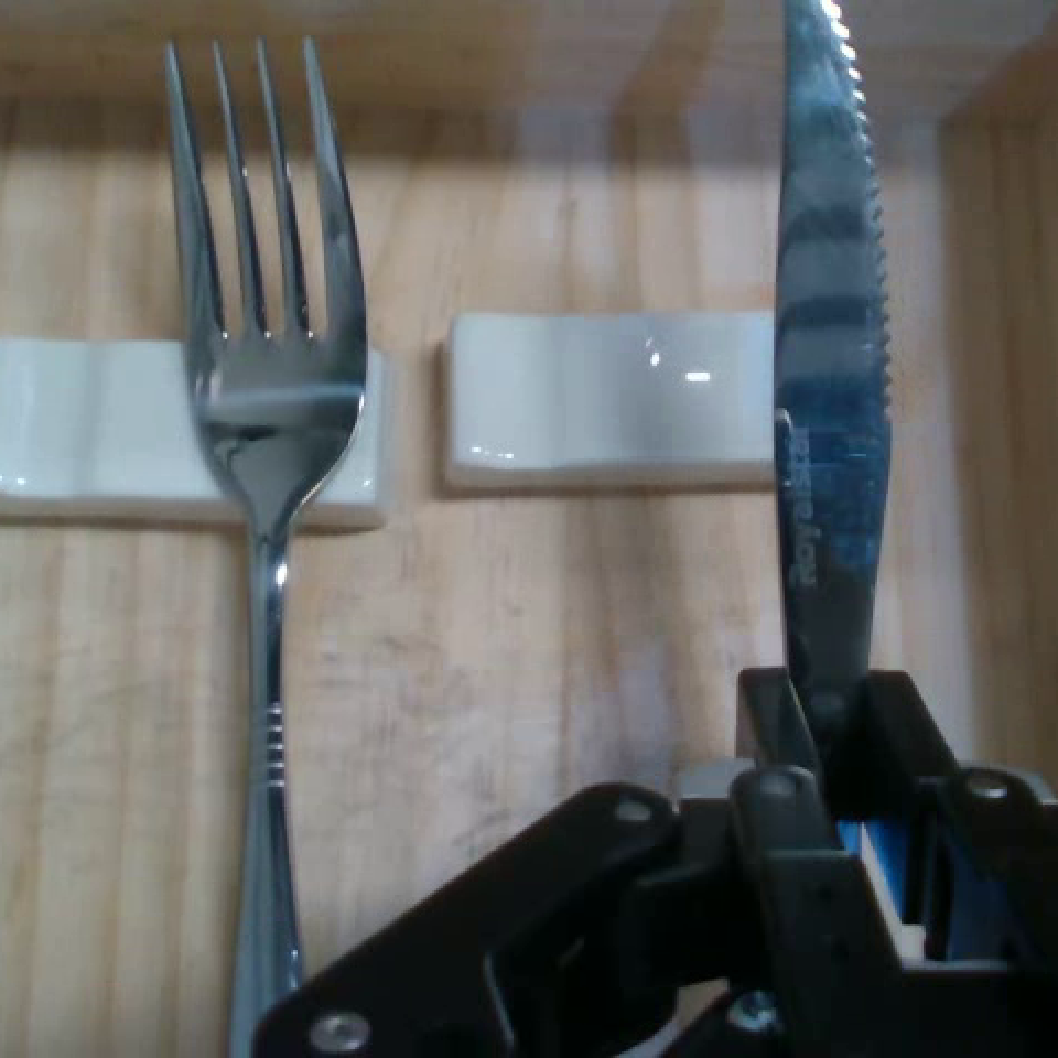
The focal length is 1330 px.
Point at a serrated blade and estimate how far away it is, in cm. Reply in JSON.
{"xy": [832, 397], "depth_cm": 17.6}
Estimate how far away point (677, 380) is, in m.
0.256
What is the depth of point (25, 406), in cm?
24.6
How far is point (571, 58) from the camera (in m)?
0.263
